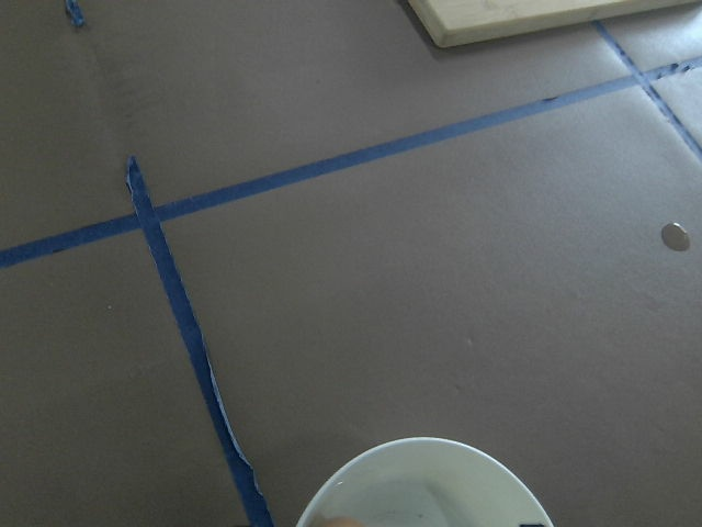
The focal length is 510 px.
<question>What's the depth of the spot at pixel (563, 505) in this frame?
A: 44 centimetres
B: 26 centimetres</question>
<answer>B: 26 centimetres</answer>
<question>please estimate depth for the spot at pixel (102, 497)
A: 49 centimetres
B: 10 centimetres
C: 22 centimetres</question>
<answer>C: 22 centimetres</answer>
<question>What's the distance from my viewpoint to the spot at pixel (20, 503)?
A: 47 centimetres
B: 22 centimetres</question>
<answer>B: 22 centimetres</answer>
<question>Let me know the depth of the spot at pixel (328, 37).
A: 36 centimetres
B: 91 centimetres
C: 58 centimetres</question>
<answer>A: 36 centimetres</answer>
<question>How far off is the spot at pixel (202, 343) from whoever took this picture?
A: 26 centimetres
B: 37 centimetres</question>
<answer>A: 26 centimetres</answer>
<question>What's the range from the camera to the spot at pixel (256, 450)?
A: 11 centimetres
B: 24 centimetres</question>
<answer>B: 24 centimetres</answer>
